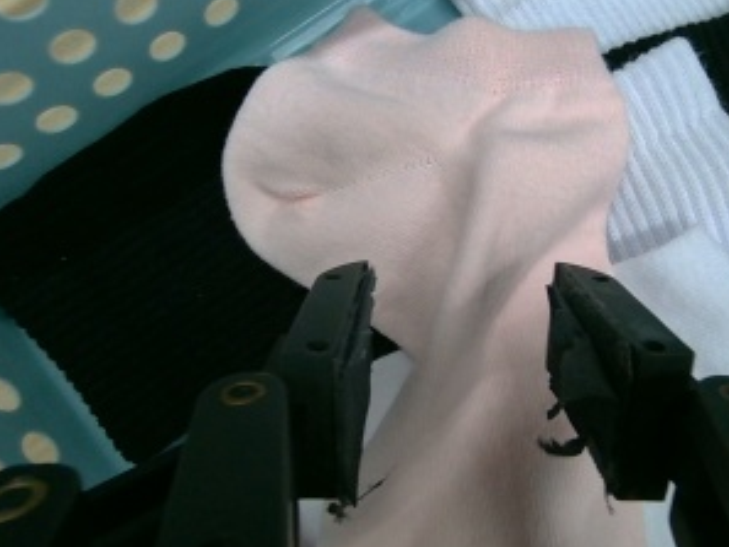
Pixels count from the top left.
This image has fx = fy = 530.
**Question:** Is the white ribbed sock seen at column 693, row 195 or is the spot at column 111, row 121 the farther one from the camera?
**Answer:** the spot at column 111, row 121

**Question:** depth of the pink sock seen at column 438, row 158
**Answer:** 12.0 cm

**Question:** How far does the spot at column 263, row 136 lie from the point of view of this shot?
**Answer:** 12.5 cm

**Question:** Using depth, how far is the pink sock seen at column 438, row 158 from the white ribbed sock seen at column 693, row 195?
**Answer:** 6.0 cm

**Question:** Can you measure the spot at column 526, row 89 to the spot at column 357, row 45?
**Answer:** 4.2 cm

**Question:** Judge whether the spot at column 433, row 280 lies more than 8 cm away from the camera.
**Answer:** yes

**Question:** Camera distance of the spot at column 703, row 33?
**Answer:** 12.6 cm

